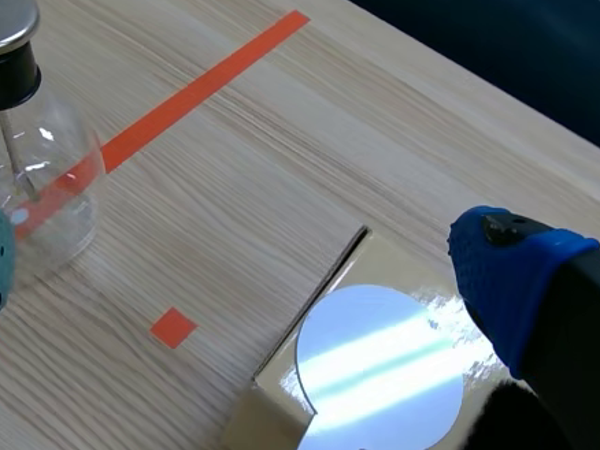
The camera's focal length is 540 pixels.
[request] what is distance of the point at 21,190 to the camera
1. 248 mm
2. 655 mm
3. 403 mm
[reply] 1. 248 mm
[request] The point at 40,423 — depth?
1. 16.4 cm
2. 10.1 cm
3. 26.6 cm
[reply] 3. 26.6 cm
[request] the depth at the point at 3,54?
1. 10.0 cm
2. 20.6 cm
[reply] 2. 20.6 cm
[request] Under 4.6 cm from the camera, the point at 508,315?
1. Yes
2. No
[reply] 2. No
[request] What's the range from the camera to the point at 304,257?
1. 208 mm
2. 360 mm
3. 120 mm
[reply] 2. 360 mm
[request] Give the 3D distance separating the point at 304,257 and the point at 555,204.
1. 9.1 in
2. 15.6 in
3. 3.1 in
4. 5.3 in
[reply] 1. 9.1 in
